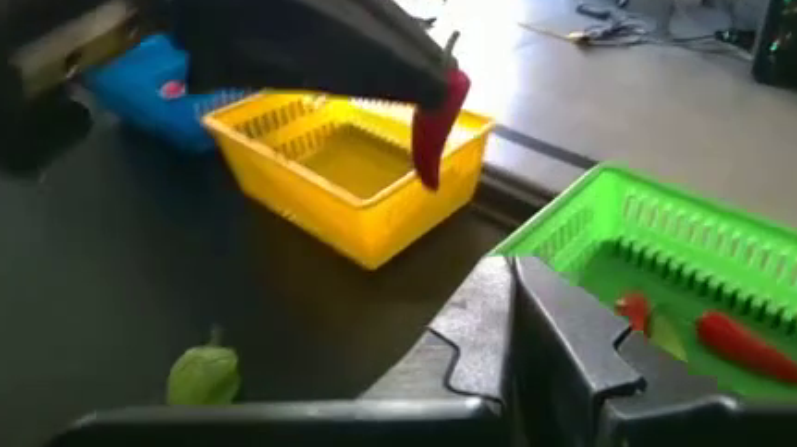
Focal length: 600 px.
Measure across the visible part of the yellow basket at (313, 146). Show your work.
True size ≈ 15.1 cm
Opposite edges: (232, 169), (471, 196)
Size in the image = √((471 − 232)² + (196 − 169)²) = 241 px
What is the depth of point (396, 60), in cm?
18.7
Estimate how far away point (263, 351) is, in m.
0.29
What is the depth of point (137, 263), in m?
0.35
